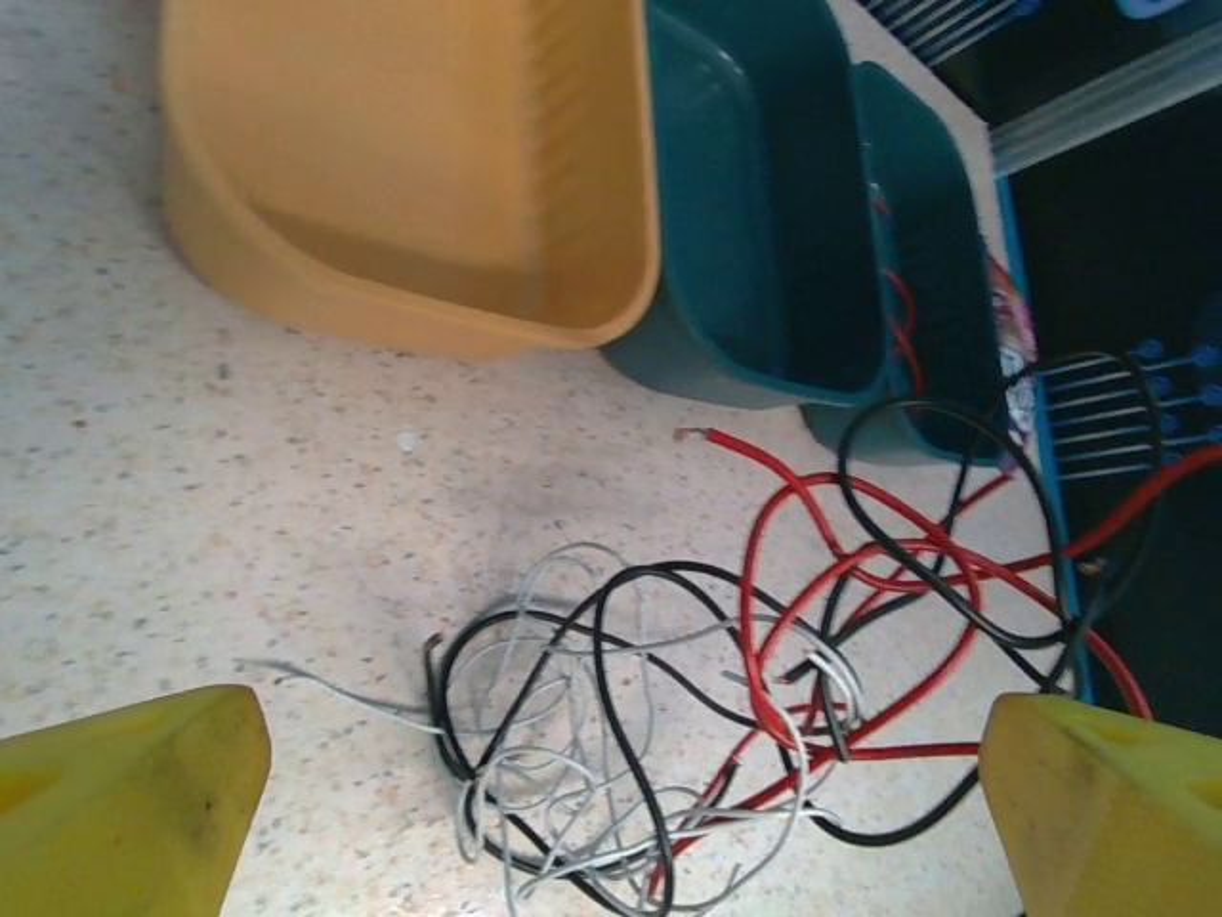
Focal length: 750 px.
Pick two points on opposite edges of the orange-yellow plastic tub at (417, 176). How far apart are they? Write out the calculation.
True span ~ 16.2 cm
Edges: (165, 178), (653, 178)
Span in pixels = 653 - 165 = 488 px
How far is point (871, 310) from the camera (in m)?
0.39
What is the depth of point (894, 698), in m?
0.46
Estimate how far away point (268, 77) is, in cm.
25.2
